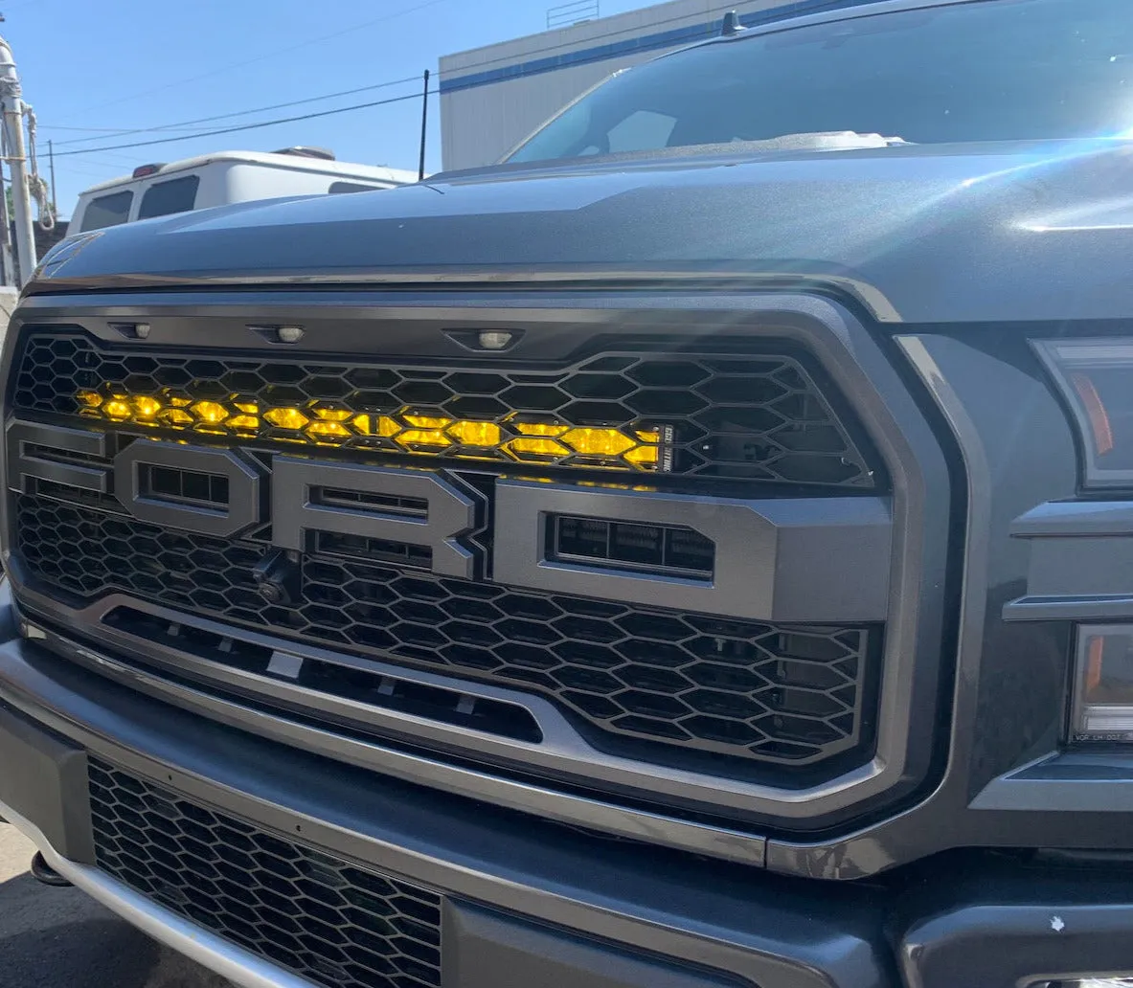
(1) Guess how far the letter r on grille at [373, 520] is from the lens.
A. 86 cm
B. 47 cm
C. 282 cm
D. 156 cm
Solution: D.
